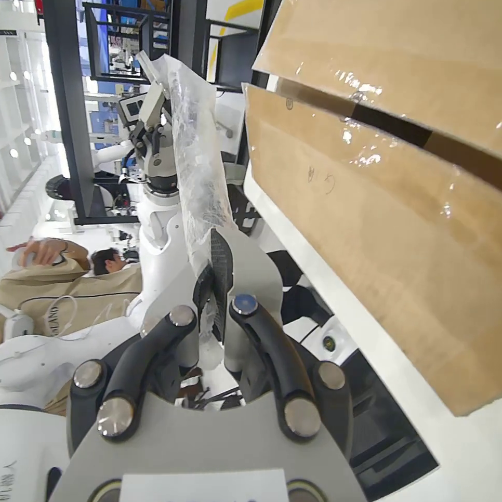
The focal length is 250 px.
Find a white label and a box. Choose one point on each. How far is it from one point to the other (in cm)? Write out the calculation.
White label: at (252, 488), depth ≈ 5.6 cm
Box: at (455, 269), depth ≈ 12.6 cm
Offset in the image plane ≈ 12.3 cm
Depth offset = 12.6 - 5.6 = 7.0 cm
Total distance = √(offset in the image plane² + depth offset²) = √(12.3² + 7.0²) = 14.2 cm
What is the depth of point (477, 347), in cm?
12.1
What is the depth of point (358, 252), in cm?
18.8
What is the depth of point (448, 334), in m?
0.135
